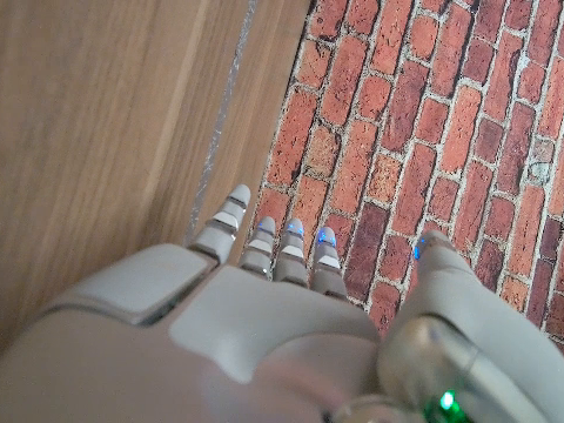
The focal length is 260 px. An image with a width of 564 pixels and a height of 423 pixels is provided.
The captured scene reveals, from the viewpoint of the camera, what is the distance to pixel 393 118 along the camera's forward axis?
20.42 inches

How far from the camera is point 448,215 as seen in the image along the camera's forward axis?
50.1 cm

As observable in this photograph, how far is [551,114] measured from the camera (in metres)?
0.507

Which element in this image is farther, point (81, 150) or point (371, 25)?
point (371, 25)

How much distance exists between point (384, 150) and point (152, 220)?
0.452 m

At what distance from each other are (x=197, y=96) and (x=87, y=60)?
0.093 meters

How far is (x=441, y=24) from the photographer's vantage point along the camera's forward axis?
527mm

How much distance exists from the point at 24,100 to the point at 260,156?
0.355 m

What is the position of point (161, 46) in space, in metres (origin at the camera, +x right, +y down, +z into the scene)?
(-0.068, -0.088, 0.167)

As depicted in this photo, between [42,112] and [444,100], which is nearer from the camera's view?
[42,112]

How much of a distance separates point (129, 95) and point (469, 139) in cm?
60.2

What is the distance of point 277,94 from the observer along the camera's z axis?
0.480 metres

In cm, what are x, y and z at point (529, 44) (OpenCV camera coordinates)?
(54.9, -34.4, 51.7)

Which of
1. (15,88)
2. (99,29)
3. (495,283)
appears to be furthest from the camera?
(495,283)

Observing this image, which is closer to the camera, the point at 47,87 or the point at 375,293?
the point at 47,87

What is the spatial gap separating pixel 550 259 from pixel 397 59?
1.709 feet

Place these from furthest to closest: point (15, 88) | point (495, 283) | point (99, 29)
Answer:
1. point (495, 283)
2. point (99, 29)
3. point (15, 88)

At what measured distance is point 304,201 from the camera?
0.520 metres

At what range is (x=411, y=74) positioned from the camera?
1.715 ft

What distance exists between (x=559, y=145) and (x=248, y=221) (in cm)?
69.4

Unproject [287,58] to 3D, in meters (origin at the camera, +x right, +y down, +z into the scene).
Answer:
(0.013, -0.251, 0.476)

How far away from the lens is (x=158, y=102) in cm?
17.7

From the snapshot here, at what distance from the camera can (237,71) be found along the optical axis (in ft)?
0.923
